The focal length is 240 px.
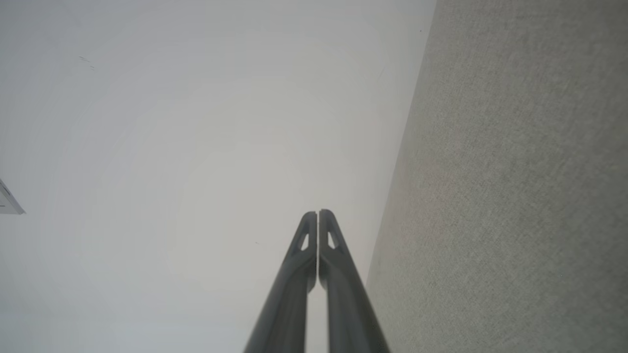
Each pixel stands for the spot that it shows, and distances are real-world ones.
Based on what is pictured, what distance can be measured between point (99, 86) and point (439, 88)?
62.1cm

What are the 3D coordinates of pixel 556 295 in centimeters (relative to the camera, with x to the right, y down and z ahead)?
(14.0, 7.0, 13.1)

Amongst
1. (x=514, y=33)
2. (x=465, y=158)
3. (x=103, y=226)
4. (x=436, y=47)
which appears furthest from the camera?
(x=103, y=226)

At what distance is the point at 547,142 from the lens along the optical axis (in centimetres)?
13.9

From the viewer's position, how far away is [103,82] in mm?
474

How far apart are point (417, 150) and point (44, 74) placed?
717mm

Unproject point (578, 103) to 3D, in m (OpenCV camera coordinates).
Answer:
(0.141, -0.038, 0.121)

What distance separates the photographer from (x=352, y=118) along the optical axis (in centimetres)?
53.6

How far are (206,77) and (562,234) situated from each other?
1.807ft

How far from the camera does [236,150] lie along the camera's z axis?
1.794 ft

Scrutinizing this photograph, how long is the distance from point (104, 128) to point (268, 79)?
37.2 cm

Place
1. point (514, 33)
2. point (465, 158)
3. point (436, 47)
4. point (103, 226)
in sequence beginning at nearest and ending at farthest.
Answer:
point (514, 33)
point (465, 158)
point (436, 47)
point (103, 226)

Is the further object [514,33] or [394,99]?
[394,99]

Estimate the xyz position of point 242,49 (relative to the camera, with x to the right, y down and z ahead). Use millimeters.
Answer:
(-137, -243, 466)

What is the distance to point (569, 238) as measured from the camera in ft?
0.412

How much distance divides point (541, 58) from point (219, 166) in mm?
556

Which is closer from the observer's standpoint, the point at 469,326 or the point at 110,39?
the point at 469,326

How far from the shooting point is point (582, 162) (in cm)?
11.9

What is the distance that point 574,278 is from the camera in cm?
12.2

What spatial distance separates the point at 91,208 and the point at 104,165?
0.132 metres

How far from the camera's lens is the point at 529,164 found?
0.497ft

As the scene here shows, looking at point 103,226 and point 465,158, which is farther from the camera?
point 103,226

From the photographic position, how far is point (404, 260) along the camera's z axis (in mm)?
357
